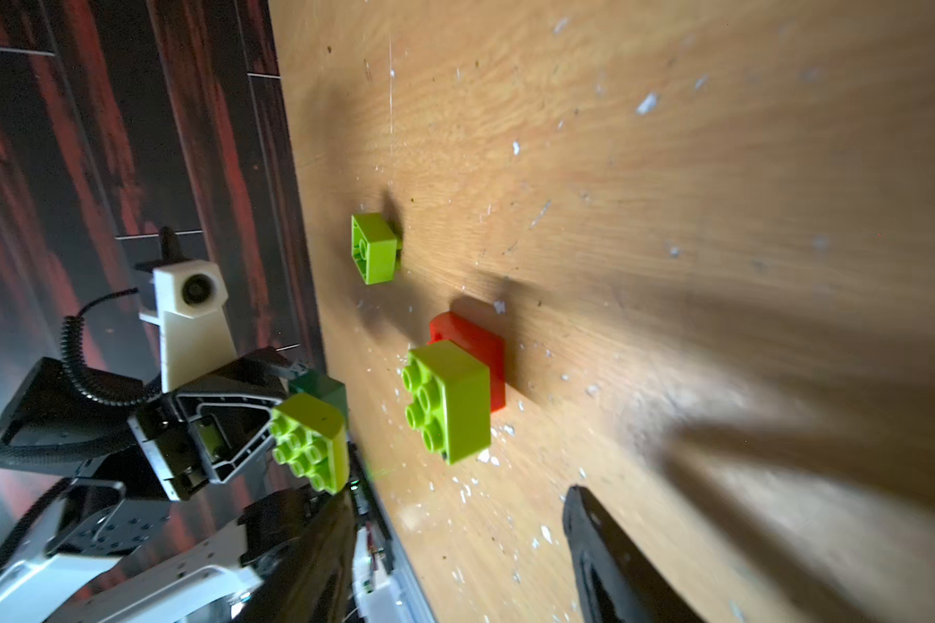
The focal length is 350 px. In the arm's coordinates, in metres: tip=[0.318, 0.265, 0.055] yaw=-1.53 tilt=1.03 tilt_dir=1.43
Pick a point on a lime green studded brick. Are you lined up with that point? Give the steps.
Lime green studded brick: pixel (447, 380)
Where the gripper would land, going straight down: (576, 445)
Error right in the picture ≈ -0.027 m
Error up in the picture ≈ 0.019 m
Picture right, in the arm's axes = (cos(yaw), sin(yaw)) = (cos(-1.53), sin(-1.53)) = (0.041, -0.999)
Picture up, in the arm's axes = (-sin(yaw), cos(yaw)) = (0.999, 0.041)
Move = error right × picture right + error up × picture up = -0.027 × (0.041, -0.999) + 0.019 × (0.999, 0.041) = (0.018, 0.028) m
New position = tip + move = (0.318, 0.265) + (0.018, 0.028) = (0.336, 0.293) m
Length of the move = √(0.018² + 0.028²) = 0.033 m
Lined up (within 0.02 m)? 0.033 ≥ 0.02, so no
